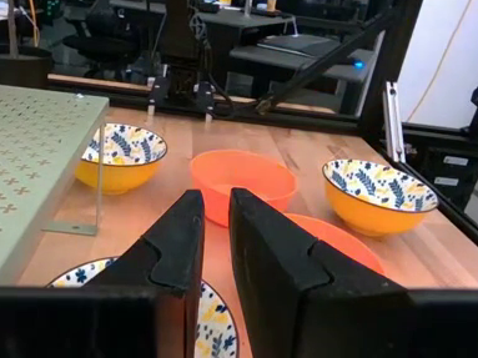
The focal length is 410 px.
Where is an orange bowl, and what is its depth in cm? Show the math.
Position in the image: (347, 241)
Edges: (297, 214), (381, 264)
Apparent span = √((381 - 297)² + (264 - 214)²) = 98 px
True span ≈ 8.3 cm
Depth = focal length · true span / apparent span = 410 · 8.3 / 98 = 34.7 cm
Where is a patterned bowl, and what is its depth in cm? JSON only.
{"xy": [217, 333], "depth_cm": 23.5}
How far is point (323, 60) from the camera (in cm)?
72.3
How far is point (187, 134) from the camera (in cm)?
67.8
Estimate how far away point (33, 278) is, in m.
0.329
